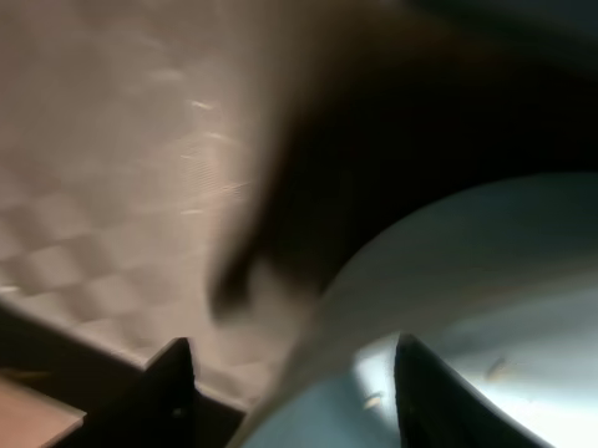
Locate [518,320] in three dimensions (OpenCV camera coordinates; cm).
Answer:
(4.9, 2.2, 9.0)

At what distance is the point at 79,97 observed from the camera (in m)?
0.085

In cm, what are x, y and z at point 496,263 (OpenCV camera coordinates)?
(4.1, 0.8, 8.4)

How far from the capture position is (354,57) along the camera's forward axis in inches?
2.91

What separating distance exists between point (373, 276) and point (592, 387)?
5.9cm

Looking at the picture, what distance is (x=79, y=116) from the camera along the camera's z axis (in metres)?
0.087

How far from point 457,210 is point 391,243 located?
15mm

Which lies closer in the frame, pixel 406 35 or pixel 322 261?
pixel 406 35

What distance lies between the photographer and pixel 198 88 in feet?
0.264

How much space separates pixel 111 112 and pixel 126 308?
5.4cm

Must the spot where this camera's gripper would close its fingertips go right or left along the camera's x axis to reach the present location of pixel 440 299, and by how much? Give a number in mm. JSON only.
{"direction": "right", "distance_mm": 32}

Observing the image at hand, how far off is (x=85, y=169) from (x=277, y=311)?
0.057 metres

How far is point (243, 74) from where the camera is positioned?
7.8 centimetres

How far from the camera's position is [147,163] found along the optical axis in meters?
0.090

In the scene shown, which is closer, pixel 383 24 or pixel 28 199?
pixel 383 24

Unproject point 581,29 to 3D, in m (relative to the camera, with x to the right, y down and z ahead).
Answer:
(0.047, -0.033, 0.067)

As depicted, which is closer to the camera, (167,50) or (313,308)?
(167,50)

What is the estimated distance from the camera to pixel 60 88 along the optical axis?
85mm

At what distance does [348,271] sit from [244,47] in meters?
0.053

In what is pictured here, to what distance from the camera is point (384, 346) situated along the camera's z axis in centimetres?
9.9

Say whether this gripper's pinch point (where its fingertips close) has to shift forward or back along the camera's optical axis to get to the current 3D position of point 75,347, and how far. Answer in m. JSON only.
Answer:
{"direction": "forward", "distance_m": 0.025}

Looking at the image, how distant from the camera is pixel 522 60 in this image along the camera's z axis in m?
0.070

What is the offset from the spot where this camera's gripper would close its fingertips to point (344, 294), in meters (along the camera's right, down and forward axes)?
(0.011, -0.018, 0.000)

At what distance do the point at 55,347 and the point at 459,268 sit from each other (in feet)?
0.378

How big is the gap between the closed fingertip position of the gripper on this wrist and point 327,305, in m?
0.017
